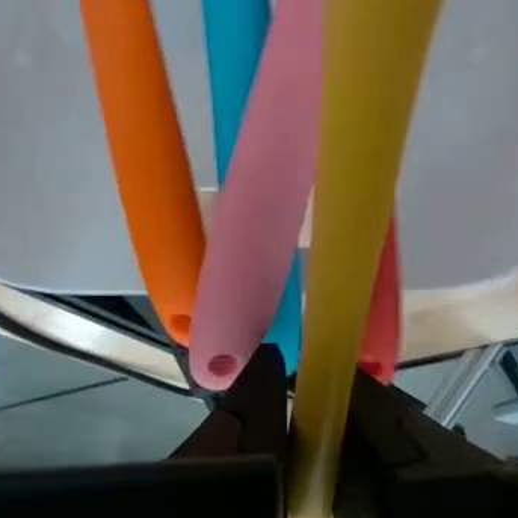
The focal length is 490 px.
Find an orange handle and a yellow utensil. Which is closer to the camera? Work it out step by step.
Orange handle: at (147, 145), depth ≈ 9.0 cm
Yellow utensil: at (378, 30), depth ≈ 4.8 cm
Comparison: 4.8 < 9.0
Answer: yellow utensil
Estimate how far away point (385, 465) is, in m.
0.059
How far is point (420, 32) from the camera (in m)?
0.048
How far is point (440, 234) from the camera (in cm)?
12.8
